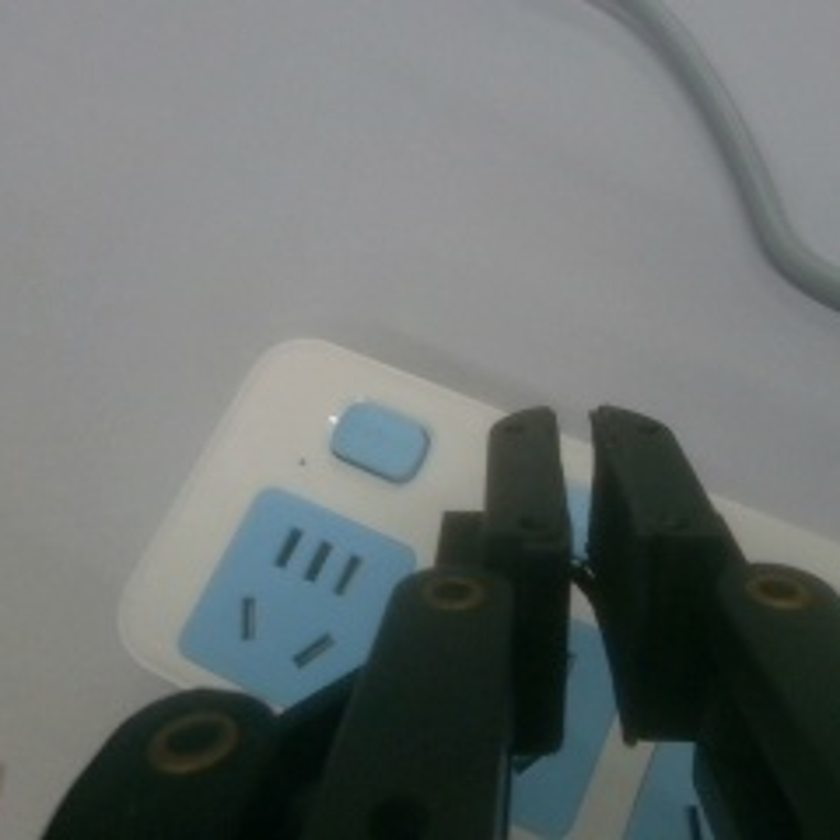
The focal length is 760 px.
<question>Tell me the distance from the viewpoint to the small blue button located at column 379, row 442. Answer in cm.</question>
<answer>Roughly 14.6 cm.</answer>
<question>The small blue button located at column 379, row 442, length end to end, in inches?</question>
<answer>Roughly 0.7 in.</answer>
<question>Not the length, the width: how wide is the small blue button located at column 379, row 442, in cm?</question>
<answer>Roughly 1.3 cm.</answer>
